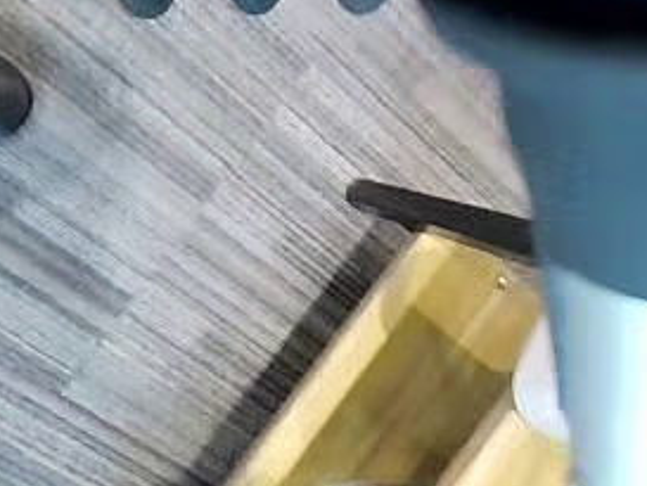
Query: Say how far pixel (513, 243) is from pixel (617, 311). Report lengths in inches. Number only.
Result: 17.8
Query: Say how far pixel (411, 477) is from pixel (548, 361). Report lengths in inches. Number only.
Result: 11.3
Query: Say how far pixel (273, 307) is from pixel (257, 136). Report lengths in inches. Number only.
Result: 6.4
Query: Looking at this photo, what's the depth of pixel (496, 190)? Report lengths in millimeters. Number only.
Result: 798
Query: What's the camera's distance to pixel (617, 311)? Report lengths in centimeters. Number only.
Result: 9.8
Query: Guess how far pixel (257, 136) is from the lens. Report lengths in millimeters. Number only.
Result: 667
